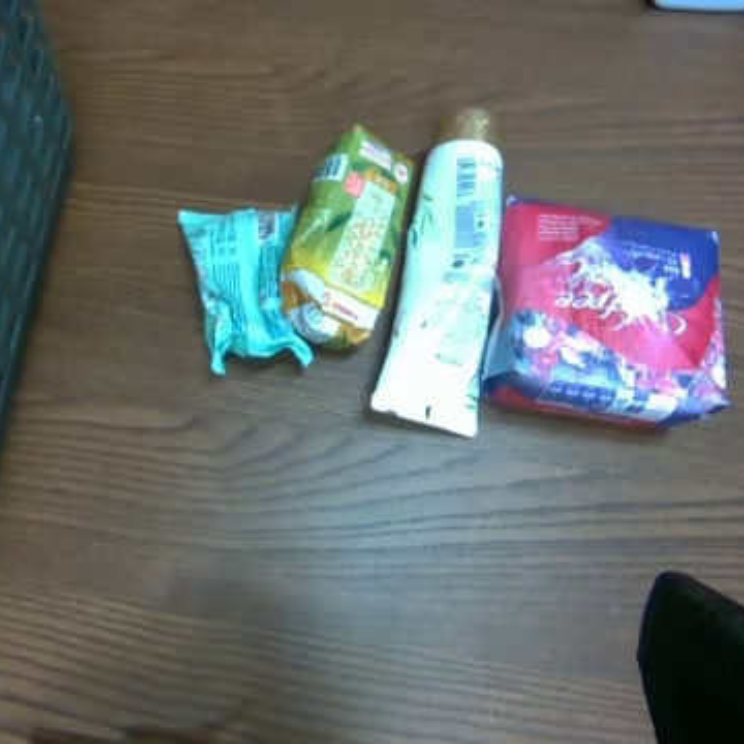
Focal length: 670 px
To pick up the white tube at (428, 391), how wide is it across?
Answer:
56mm.
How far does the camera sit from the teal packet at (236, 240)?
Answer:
444mm.
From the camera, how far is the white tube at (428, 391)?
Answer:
411mm.
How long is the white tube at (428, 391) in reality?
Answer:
185mm.
